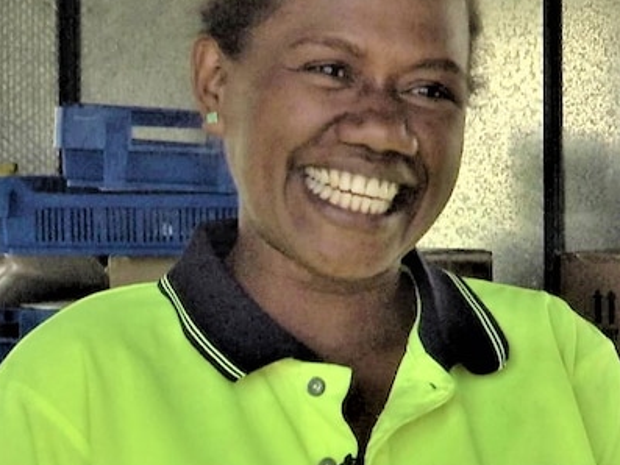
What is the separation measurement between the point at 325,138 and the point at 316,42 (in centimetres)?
8

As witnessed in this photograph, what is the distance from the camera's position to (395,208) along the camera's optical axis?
1300 mm

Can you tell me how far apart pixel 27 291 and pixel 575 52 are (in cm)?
170

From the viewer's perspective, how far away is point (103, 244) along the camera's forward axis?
3236mm

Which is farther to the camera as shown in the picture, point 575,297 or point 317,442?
point 575,297

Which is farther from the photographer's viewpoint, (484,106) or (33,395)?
(484,106)

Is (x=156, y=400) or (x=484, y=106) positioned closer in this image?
(x=156, y=400)

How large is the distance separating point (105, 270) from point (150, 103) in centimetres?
180

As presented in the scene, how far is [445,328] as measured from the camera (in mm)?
1353

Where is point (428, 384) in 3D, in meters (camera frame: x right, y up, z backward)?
(0.10, -0.13, -1.29)

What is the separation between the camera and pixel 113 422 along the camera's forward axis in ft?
3.91

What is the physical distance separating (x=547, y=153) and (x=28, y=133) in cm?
212

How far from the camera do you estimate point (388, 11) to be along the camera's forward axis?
1295mm

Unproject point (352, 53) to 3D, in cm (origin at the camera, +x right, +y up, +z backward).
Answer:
(3, 15, -128)

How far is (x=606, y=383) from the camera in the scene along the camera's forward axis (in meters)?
1.38

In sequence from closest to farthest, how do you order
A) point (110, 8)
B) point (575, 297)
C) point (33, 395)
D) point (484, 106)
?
point (33, 395) < point (575, 297) < point (484, 106) < point (110, 8)

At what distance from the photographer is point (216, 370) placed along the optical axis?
1252mm

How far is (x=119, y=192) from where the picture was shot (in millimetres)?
3240

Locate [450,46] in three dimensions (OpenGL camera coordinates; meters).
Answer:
(0.12, 0.16, -1.32)

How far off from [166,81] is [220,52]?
4327mm

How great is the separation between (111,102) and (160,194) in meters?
2.56

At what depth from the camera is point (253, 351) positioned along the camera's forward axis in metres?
1.27

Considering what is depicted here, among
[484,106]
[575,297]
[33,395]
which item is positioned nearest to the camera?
[33,395]
